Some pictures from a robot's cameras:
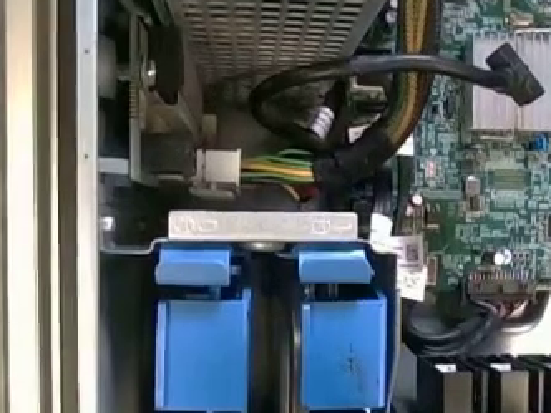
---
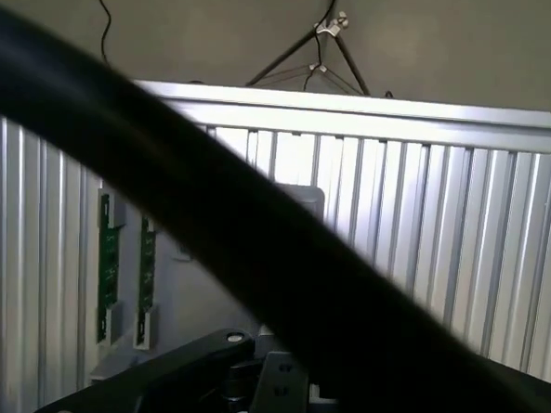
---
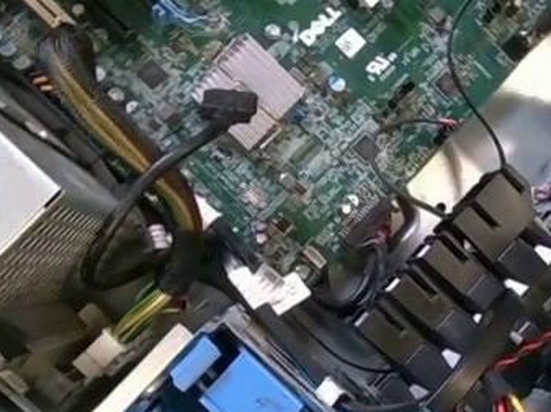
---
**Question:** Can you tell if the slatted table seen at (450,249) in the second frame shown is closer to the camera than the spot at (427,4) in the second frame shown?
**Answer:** yes

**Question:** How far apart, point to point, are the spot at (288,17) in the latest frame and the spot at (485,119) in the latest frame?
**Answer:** About 12.6cm apart.

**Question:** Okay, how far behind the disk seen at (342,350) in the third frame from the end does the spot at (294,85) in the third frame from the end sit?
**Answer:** 6.4cm.

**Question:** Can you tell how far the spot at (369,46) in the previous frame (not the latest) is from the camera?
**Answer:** It's roughly 113.7cm from the lens.

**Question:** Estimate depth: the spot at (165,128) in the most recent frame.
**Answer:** Estimated at 34.9cm.

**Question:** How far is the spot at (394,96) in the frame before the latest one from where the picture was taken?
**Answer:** Looks like 114.2cm.

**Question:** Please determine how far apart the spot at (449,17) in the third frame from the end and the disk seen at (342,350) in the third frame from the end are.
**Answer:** Straight line: 19.7cm.

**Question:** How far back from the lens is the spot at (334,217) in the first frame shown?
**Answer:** It's 15.3cm away.

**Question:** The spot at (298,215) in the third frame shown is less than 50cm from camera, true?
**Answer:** yes

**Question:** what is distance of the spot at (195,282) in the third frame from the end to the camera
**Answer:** The depth is 14.9cm.

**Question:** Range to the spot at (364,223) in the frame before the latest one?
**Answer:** Estimated at 34.1cm.

